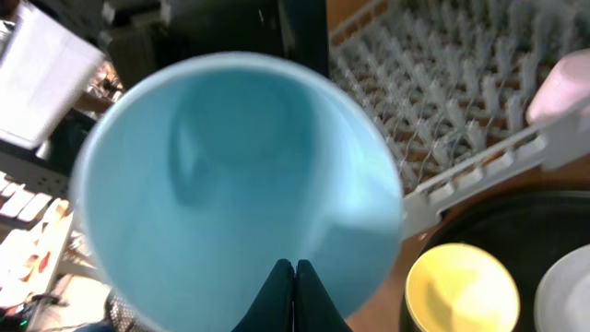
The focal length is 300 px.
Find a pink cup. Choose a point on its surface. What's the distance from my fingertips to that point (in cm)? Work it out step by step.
Where the fingertips would meet: at (291, 275), depth ≈ 9.5 cm
Pink cup: at (562, 83), depth ≈ 35.2 cm
Ahead = object depth − fingertip depth = 35.2 − 9.5 = 25.7 cm
Right of the fingertips ≈ 32.2 cm
Down from the fingertips ≈ -13.2 cm
Distance = √(ahead² + right² + down²) = √(25.7² + 32.2² + (-13.2)²) = 43.3 cm
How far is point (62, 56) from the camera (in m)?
0.23
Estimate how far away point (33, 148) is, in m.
0.32
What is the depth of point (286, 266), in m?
0.09
